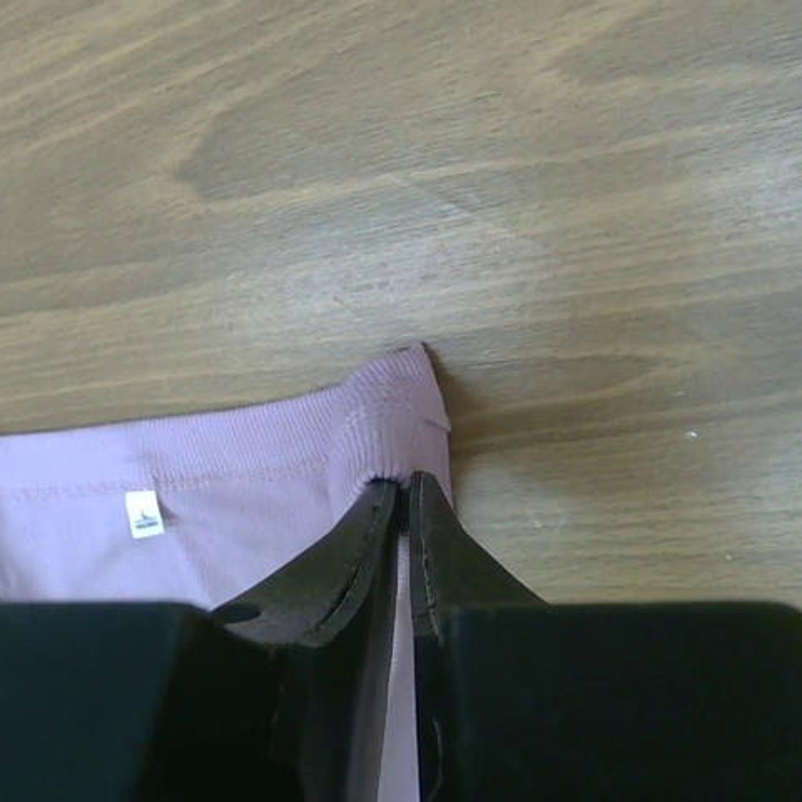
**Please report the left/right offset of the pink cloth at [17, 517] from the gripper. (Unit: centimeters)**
Best guess: 14.1 cm to the left.

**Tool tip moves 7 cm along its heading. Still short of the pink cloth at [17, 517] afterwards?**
no

